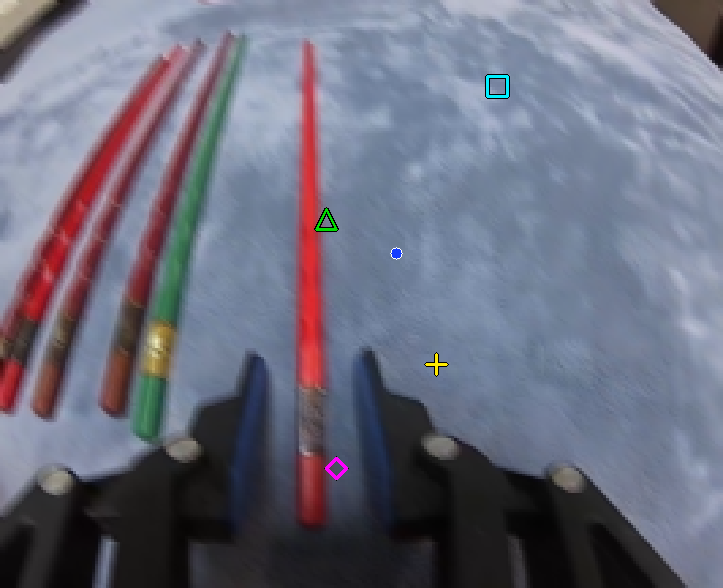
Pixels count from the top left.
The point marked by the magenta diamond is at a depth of 0.11 m.
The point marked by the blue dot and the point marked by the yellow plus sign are 0.04 m apart.
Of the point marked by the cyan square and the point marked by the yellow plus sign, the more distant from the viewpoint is the point marked by the cyan square.
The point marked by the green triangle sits 0.16 m from the camera.
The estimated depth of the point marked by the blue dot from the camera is 0.15 m.
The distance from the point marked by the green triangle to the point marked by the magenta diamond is 0.09 m.
